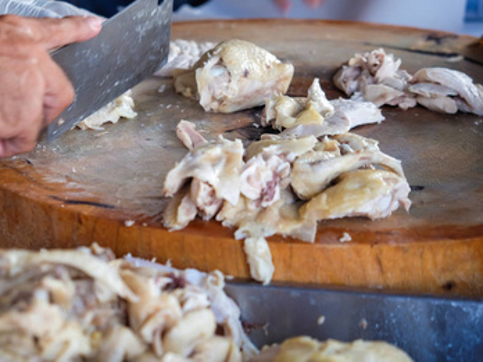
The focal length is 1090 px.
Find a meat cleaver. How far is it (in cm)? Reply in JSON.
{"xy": [96, 65], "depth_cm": 112.9}
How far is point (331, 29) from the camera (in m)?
1.600
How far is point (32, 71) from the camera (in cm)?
102.2
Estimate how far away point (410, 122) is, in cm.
123.5
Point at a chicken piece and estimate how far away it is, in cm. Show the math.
Pixel: (317, 114)
Edges: (263, 114), (382, 115)
Size in pixels = √((382 − 263)² + (115 − 114)²) = 119 px
True size ≈ 13.2 cm
Depth = focal length × true size ÷ size in pixels = 1090 × 13.2 ÷ 119 = 120.9 cm
